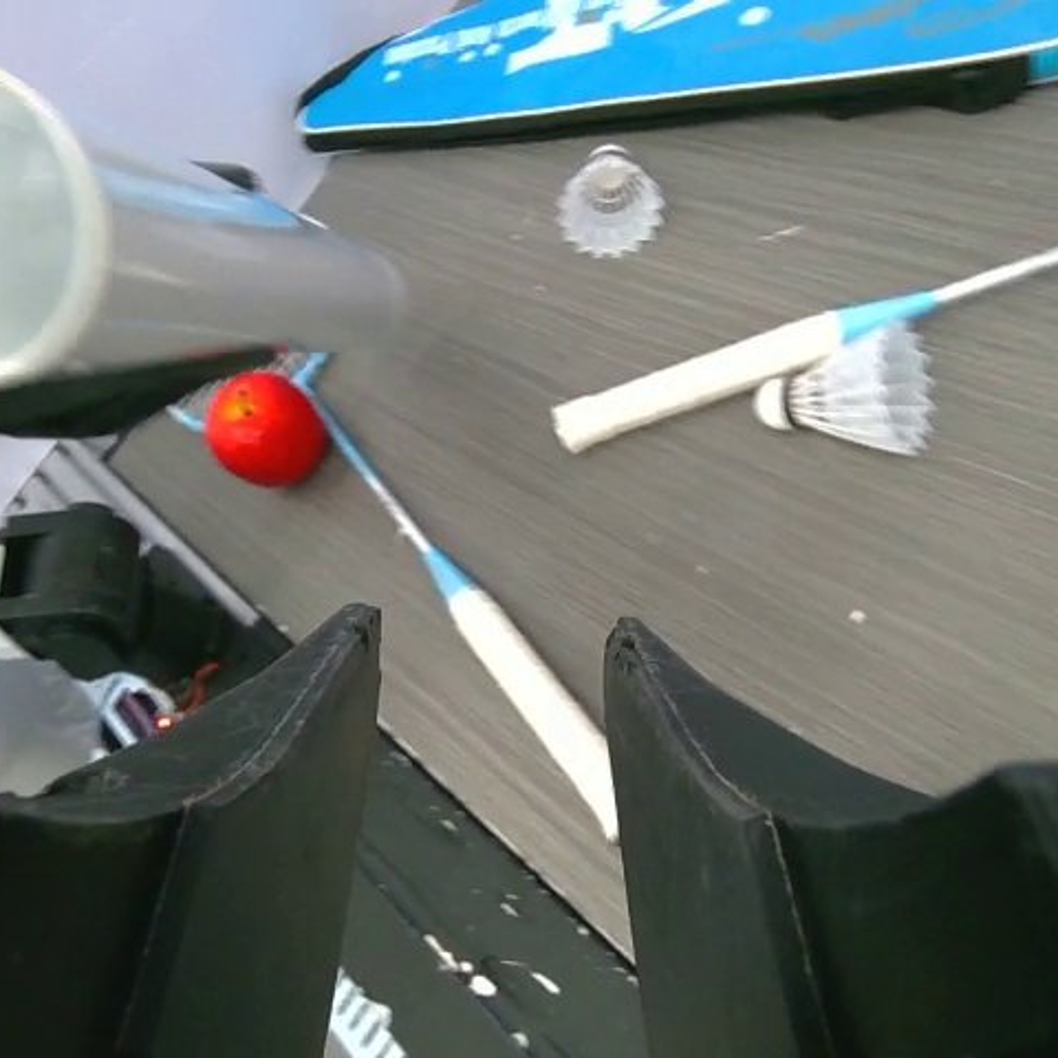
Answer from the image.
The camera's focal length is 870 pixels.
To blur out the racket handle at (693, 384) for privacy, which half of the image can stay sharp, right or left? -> left
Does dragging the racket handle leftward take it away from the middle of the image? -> no
